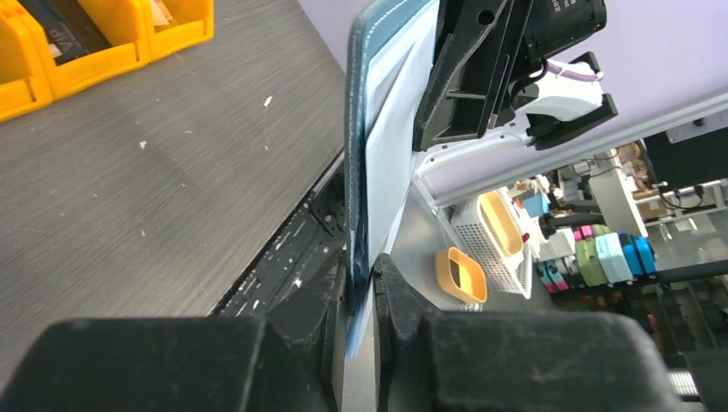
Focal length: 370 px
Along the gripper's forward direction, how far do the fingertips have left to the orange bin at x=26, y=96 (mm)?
197
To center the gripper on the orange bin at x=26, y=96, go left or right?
left
